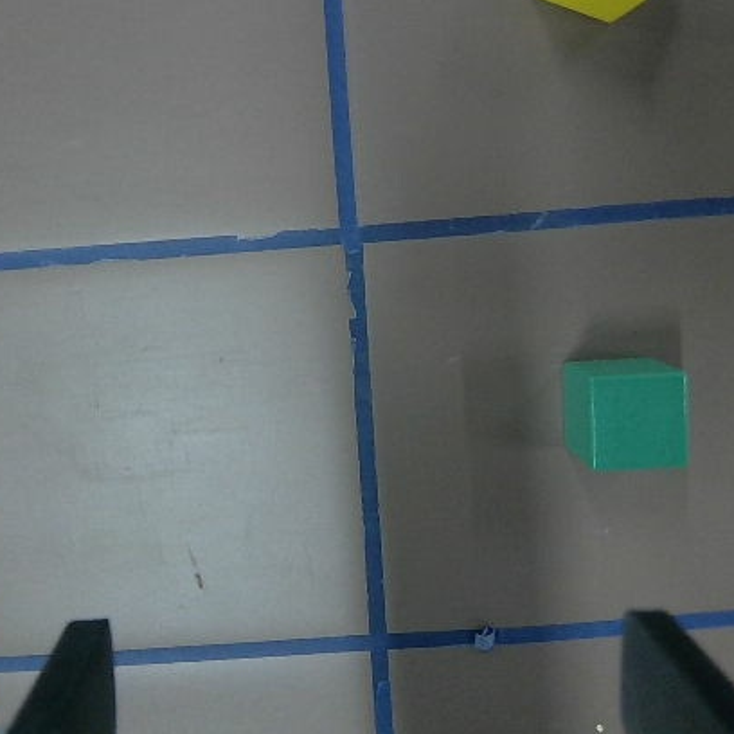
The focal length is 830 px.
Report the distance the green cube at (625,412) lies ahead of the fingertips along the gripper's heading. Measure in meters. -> Roughly 0.258 m
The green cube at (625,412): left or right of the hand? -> Right
